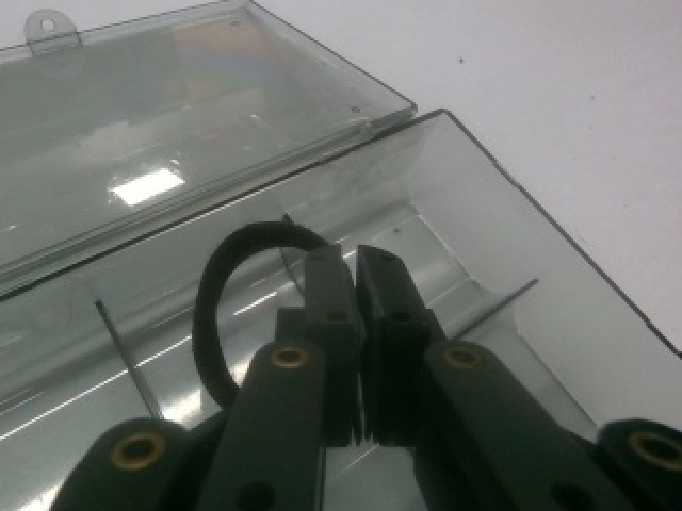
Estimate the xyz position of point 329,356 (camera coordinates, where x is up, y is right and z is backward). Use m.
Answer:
(-0.017, -0.002, -0.076)

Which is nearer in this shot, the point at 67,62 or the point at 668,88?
the point at 67,62

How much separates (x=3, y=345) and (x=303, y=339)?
3.26 inches

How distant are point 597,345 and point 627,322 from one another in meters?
0.020

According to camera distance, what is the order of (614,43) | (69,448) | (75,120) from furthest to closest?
1. (614,43)
2. (75,120)
3. (69,448)

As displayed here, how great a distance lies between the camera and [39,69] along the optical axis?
0.577 feet

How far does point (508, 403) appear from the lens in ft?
0.203

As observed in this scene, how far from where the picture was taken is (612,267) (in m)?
0.200

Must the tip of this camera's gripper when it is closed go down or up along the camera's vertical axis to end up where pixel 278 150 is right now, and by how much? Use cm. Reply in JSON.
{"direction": "up", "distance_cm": 5.0}

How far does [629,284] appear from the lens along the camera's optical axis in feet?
0.649

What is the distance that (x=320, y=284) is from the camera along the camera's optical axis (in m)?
0.089

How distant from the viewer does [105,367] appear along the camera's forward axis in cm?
12.9

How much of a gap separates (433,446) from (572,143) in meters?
0.207

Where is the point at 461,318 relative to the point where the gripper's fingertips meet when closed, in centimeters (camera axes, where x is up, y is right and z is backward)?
(-1.5, 4.2, -5.5)

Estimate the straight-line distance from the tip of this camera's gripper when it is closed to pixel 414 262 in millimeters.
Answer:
68

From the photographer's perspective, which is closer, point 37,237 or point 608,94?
point 37,237

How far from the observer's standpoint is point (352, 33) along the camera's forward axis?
0.772 ft

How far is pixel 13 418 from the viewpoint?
116 millimetres

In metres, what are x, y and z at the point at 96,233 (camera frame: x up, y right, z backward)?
(0.007, -0.081, -0.148)

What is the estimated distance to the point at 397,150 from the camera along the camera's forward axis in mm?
158

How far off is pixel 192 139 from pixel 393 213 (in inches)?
3.32

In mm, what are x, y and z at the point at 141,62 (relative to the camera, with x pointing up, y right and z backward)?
(82, -85, -190)

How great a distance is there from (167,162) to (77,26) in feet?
0.282

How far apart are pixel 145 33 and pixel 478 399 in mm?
209

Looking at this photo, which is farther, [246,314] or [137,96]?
[137,96]

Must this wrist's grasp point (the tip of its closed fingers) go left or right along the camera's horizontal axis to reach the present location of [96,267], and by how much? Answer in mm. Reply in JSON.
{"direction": "left", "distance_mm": 61}

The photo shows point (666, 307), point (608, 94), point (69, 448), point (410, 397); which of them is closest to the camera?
point (410, 397)
